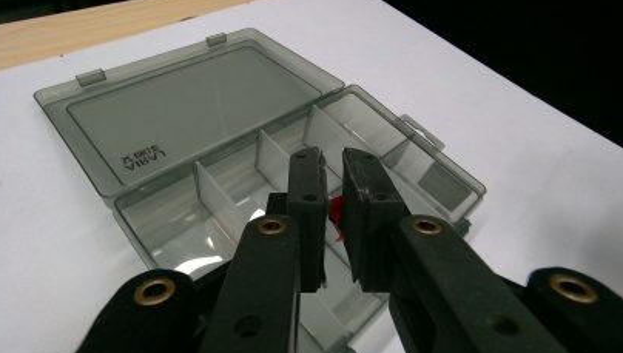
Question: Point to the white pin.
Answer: can't see any white pin

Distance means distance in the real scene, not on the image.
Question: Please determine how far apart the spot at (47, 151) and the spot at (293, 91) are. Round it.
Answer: approx. 19 centimeters

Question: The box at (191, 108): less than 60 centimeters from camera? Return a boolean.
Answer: true

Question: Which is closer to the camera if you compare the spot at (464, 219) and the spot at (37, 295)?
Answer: the spot at (37, 295)

